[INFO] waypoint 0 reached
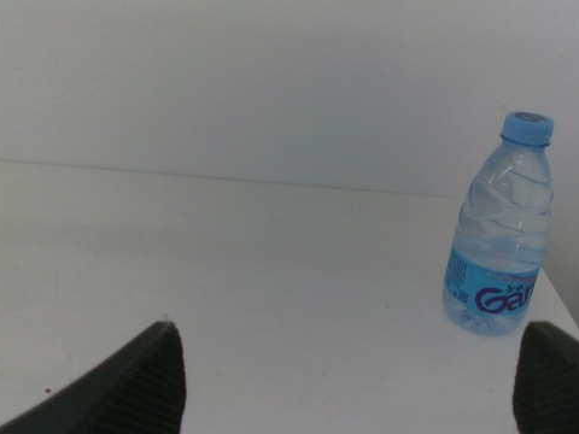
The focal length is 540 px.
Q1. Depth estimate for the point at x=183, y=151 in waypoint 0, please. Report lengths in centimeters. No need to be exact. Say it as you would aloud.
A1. sixty-three centimetres

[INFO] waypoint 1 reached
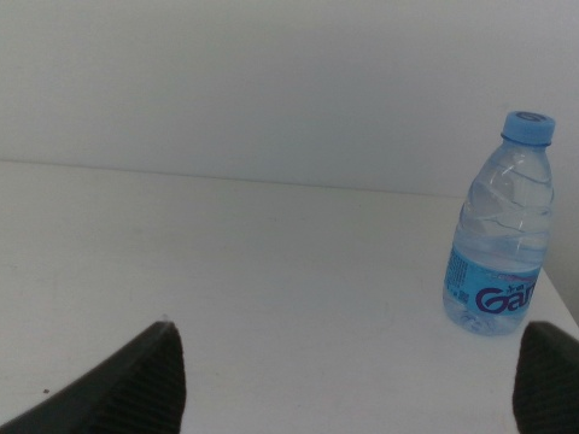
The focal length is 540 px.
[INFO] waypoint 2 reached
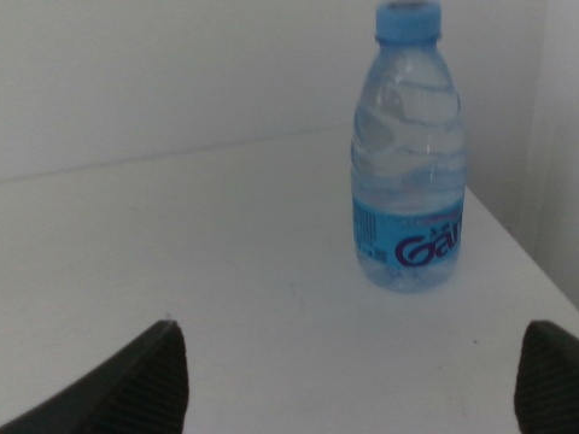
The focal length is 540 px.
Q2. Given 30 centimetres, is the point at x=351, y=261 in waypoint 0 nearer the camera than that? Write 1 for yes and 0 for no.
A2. 0

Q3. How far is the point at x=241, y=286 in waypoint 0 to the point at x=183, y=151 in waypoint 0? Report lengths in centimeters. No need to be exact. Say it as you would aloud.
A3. twenty-four centimetres

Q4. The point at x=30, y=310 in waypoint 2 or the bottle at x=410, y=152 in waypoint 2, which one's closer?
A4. the bottle at x=410, y=152 in waypoint 2

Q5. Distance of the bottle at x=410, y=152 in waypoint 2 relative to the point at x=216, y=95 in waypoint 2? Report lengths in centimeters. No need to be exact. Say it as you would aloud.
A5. twenty-seven centimetres

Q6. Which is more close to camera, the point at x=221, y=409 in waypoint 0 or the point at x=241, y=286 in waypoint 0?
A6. the point at x=221, y=409 in waypoint 0

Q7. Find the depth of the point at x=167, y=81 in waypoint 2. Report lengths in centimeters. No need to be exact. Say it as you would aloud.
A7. forty-nine centimetres

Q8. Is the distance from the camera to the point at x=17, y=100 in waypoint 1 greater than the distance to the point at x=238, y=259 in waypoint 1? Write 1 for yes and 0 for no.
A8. 1

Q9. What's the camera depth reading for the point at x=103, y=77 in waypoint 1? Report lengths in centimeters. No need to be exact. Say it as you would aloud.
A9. sixty centimetres

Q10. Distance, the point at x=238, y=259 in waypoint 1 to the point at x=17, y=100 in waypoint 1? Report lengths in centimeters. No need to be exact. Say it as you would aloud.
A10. thirty-three centimetres

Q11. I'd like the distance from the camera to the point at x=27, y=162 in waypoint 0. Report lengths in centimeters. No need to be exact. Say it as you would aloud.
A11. sixty-six centimetres

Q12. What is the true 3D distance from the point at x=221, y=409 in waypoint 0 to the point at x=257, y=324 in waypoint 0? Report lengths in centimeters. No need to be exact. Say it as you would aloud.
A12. eight centimetres

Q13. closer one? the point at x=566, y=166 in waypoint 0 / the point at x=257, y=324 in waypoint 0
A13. the point at x=257, y=324 in waypoint 0

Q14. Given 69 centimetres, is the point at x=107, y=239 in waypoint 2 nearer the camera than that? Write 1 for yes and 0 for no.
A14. 1

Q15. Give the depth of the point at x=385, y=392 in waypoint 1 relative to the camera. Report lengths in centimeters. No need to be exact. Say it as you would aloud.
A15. thirty-five centimetres

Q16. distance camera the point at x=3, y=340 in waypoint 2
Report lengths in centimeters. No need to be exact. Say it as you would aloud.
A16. thirty-four centimetres

